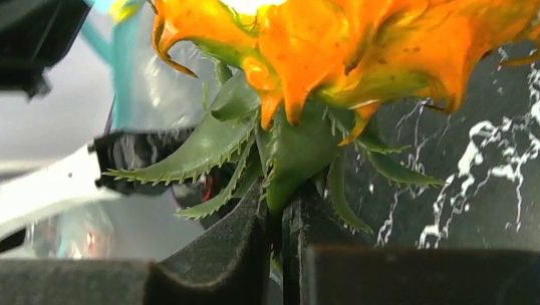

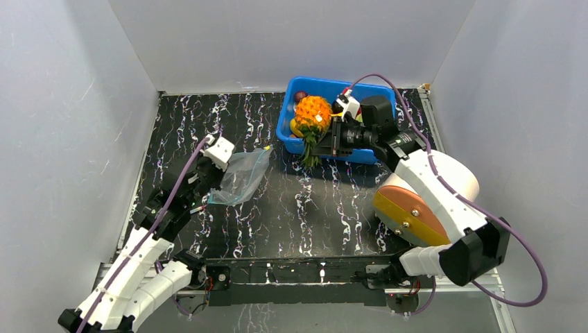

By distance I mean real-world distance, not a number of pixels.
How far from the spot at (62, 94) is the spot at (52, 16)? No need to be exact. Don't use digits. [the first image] five hundred fifty-two millimetres
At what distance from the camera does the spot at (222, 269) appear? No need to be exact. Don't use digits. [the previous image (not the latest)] seventy millimetres
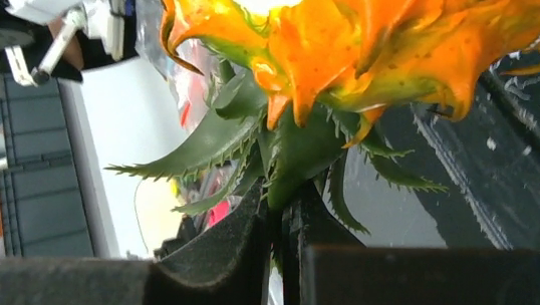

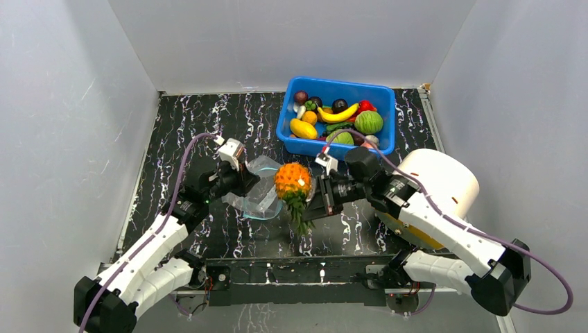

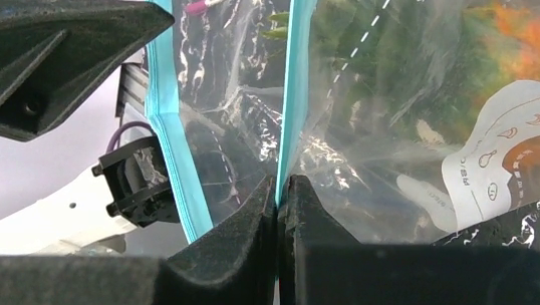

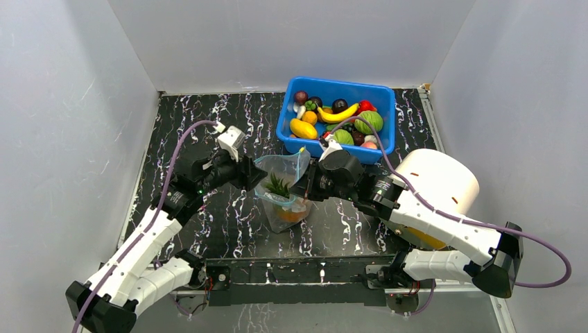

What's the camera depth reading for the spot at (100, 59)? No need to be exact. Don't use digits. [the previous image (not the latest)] one hundred seventy-one millimetres
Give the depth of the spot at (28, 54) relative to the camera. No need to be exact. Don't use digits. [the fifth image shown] one hundred sixty-two millimetres
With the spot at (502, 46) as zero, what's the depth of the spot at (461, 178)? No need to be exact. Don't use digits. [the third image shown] two hundred fifty-one millimetres
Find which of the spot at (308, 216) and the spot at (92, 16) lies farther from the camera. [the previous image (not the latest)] the spot at (92, 16)
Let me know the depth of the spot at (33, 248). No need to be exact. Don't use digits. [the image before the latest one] four hundred thirty-two millimetres
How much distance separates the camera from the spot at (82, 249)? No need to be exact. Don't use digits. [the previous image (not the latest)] four hundred fifty-three millimetres
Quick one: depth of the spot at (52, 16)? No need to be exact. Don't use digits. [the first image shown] two hundred ninety-six millimetres
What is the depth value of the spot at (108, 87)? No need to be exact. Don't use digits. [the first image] eight hundred forty-three millimetres
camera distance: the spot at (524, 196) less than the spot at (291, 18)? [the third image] no
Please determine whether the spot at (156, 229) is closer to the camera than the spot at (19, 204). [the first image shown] no
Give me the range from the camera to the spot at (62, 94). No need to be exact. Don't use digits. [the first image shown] eight hundred millimetres
